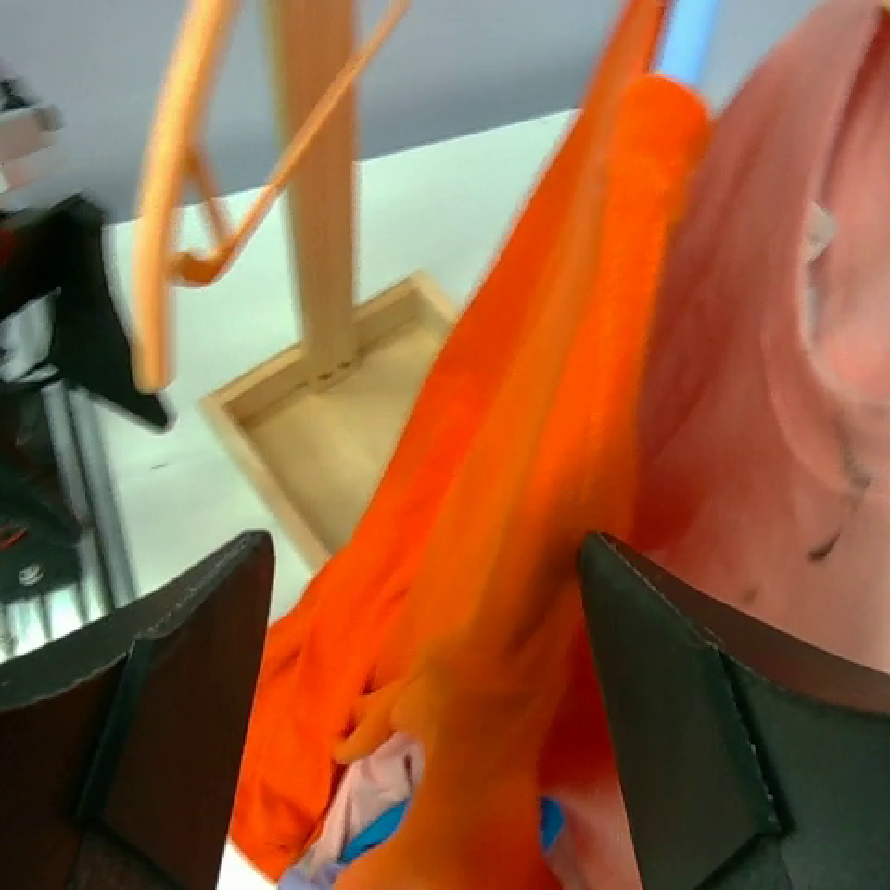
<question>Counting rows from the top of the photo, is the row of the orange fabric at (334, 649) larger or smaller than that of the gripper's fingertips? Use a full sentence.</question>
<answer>The row number is larger for the orange fabric at (334, 649).</answer>
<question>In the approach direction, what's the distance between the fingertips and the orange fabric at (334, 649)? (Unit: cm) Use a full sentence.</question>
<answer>Looking down the gripper's axis, the fingertips are behind the orange fabric at (334, 649) by 14.9 centimeters.</answer>
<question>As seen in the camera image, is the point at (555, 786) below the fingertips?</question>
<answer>Yes.</answer>
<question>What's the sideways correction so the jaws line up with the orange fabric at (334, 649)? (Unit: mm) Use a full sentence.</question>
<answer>The arm's lateral step to align the jaws with the orange fabric at (334, 649) is 70 millimeters left.</answer>
